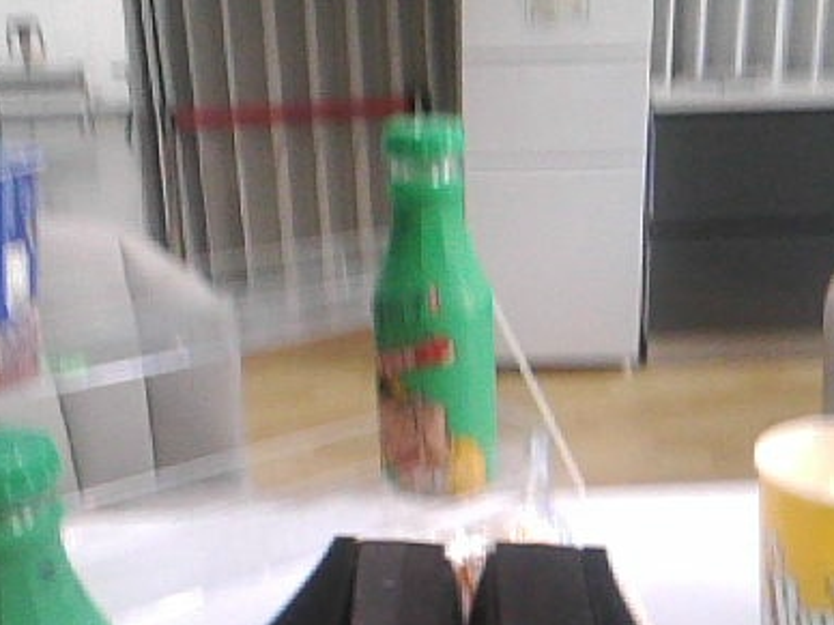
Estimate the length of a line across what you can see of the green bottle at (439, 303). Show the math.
Physical size: about 5.9 cm
Endpoints: (375, 307), (491, 301)
Apparent size = sqrt((491 - 375)^2 + (307 - 301)^2) = 116 px
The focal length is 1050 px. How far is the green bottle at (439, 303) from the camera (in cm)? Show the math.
Distance = focal length * physical size / apparent size = 1050 * 5.9 / 116 = 53.4 cm
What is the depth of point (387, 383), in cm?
54.5
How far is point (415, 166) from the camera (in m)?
0.487
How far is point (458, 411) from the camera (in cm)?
54.3
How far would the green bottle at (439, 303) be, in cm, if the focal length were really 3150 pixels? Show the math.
Distance = focal length * physical size / apparent size = 3150 * 5.9 / 116 = 160.2 cm
